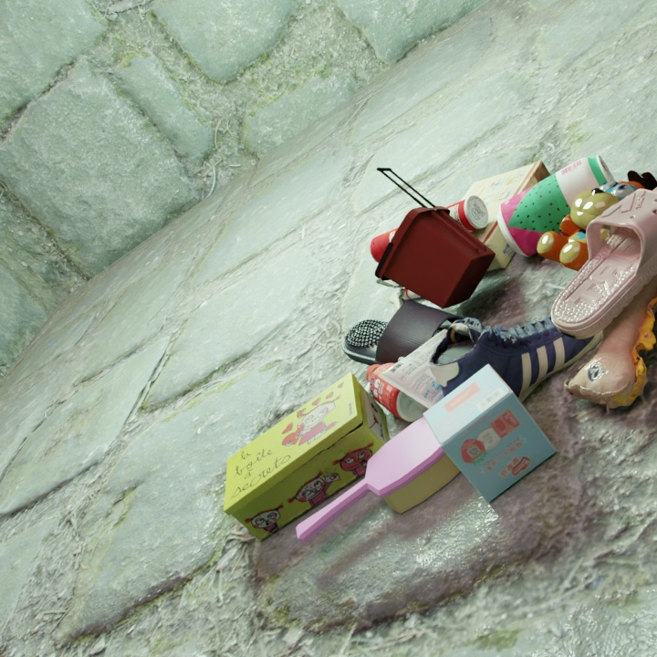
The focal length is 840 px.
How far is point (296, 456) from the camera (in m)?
1.067
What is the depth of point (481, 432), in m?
0.851
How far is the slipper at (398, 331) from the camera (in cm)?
119.1
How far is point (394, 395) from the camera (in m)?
1.096
